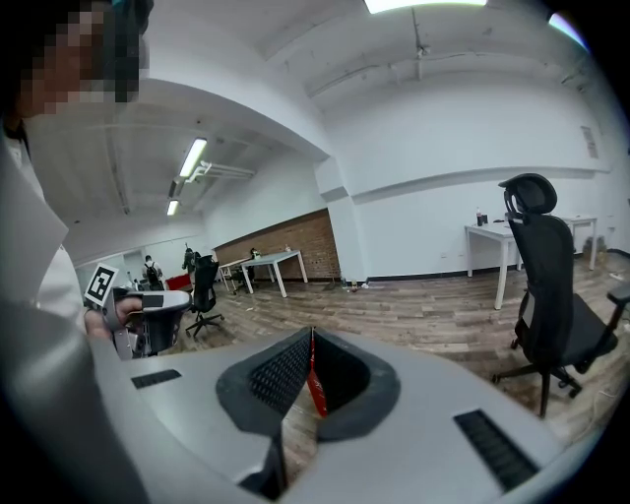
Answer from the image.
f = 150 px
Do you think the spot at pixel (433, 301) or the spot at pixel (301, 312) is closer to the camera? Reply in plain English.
The spot at pixel (433, 301) is closer.

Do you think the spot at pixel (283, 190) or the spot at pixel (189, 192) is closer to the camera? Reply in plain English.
The spot at pixel (283, 190) is closer.

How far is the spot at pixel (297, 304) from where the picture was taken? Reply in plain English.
I'd say 2.23 meters.

